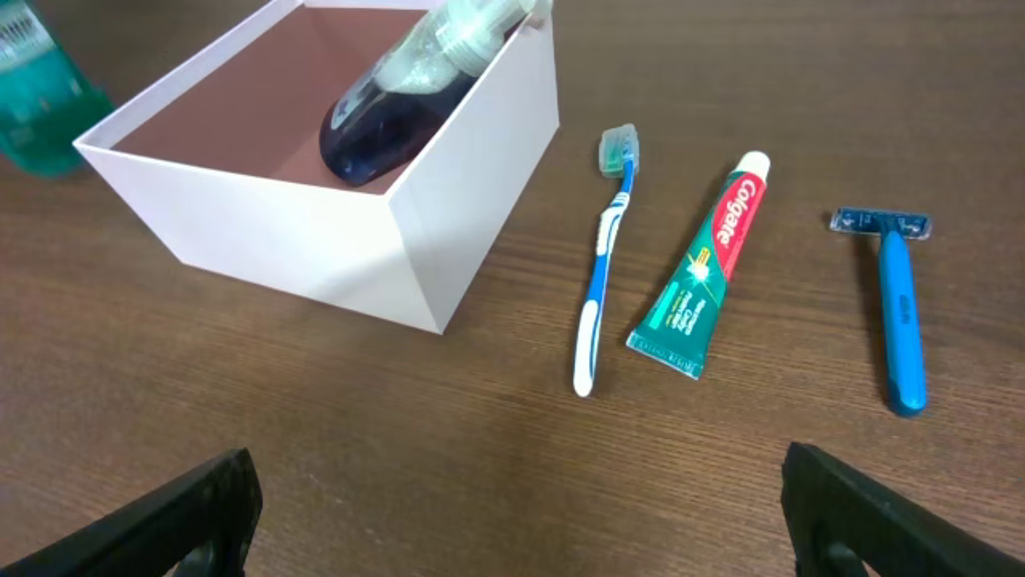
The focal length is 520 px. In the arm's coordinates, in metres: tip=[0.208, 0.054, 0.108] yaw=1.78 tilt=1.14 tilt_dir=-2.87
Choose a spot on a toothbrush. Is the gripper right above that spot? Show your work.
Toothbrush: pixel (620, 145)
Going straight down, the gripper lands: below the picture
Gap right in the picture ≈ 0.056 m
Gap up in the picture ≈ 0.245 m
Picture right, in the arm's axes = (cos(yaw), sin(yaw)) = (cos(1.78), sin(1.78)) = (-0.208, 0.978)
Picture up, in the arm's axes = (-sin(yaw), cos(yaw)) = (-0.978, -0.208)
Move = gap right * picture right + gap up * picture up = 0.056 * (-0.208, 0.978) + 0.245 * (-0.978, -0.208) = (-0.251, 0.004) m
Goal = tip + move = (0.208, 0.054) + (-0.251, 0.004) = (-0.043, 0.058) m
Length of the move = sqrt((-0.251)^2 + 0.004^2) = 0.251 m
Lined up (within 0.02 m)? 0.251 >= 0.02, so no
